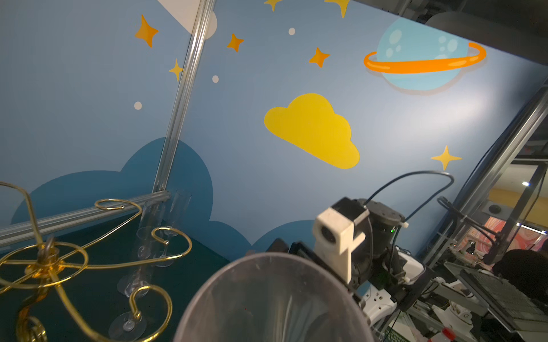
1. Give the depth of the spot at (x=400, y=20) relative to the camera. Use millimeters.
It's about 558 mm away.
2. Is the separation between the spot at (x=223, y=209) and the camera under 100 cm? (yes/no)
Yes
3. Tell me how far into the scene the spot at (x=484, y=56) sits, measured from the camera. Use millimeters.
Approximately 535 mm.
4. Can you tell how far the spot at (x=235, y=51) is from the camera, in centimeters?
About 65.6 cm.
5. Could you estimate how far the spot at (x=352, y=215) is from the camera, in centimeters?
Somewhere near 19.7 cm.
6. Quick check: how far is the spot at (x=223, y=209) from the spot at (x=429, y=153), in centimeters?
roughly 72.8 cm
